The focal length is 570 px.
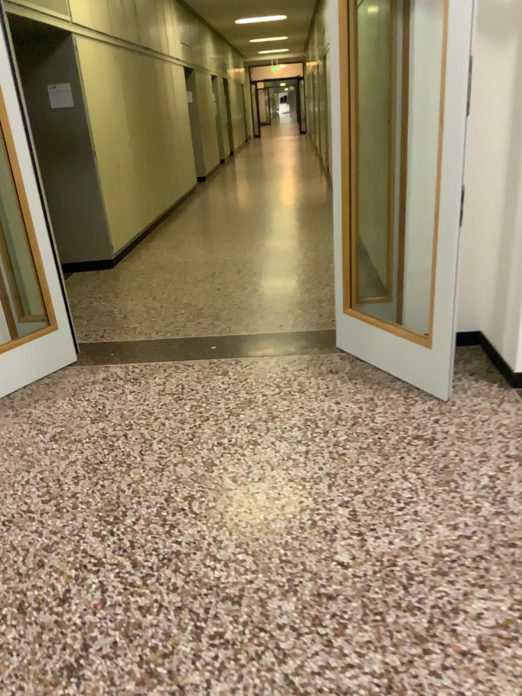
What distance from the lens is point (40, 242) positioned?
3.61 m

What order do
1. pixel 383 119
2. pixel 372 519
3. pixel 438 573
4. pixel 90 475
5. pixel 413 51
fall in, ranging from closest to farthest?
pixel 438 573
pixel 372 519
pixel 90 475
pixel 413 51
pixel 383 119

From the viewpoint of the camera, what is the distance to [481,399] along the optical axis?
295 centimetres

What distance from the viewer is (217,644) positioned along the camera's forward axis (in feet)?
5.67

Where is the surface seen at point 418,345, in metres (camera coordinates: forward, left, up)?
(3.01, -0.83, -0.03)

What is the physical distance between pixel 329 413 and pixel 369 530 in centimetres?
89

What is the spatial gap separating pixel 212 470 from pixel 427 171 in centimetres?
199

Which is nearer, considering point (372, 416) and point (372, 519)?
point (372, 519)

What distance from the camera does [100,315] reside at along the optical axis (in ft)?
15.1

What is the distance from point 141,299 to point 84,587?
10.5ft

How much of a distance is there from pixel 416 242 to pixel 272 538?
6.64 feet

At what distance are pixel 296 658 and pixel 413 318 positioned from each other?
2217 millimetres

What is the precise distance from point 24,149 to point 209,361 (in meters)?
1.66

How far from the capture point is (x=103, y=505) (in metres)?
2.38

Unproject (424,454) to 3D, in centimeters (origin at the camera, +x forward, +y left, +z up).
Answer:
(255, -73, -50)

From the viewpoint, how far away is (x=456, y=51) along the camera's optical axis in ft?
7.78

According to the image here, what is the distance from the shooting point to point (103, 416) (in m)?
3.10

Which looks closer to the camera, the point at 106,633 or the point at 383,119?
the point at 106,633

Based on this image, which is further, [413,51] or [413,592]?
[413,51]

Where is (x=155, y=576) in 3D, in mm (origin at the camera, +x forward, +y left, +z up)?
(1998, 365, -821)

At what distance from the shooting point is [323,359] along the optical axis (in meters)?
3.59

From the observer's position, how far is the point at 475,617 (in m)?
1.74

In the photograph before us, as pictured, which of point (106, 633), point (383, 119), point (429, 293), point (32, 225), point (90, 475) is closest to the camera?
point (106, 633)
